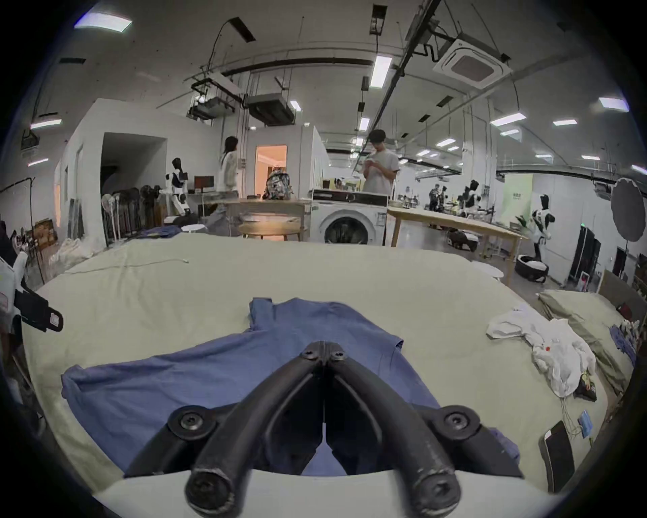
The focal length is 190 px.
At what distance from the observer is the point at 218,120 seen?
4675 mm

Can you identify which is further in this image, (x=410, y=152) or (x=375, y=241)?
(x=410, y=152)

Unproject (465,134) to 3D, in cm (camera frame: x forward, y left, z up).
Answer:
(443.9, -491.0, 430.5)

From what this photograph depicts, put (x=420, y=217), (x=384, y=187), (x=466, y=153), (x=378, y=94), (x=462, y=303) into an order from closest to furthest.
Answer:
(x=462, y=303), (x=420, y=217), (x=384, y=187), (x=466, y=153), (x=378, y=94)

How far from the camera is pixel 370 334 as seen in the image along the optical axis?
0.351 m

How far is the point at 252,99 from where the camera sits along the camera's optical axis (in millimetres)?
3869

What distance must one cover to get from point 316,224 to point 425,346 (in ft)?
4.179

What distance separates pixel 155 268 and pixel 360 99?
359.73 inches

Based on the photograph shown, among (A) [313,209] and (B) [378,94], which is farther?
(B) [378,94]

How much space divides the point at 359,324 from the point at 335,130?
364.58 inches

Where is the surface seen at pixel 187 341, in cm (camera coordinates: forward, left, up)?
(28.7, 26.2, -15.9)

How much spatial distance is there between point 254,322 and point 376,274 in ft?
1.470

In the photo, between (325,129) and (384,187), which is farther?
(325,129)

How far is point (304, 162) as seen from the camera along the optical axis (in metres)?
5.874

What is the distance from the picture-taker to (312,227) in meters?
1.503

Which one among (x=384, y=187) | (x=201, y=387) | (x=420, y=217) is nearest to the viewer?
(x=201, y=387)

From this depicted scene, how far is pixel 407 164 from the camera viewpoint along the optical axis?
711.7 centimetres

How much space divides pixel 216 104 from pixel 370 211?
18.619ft

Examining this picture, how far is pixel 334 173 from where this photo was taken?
8.081 meters

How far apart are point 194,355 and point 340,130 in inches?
369.79

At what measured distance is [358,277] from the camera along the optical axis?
620 mm

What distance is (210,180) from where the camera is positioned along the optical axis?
484.1 cm

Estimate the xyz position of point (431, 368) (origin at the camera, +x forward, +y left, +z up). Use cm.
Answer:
(27.3, -19.4, -19.6)
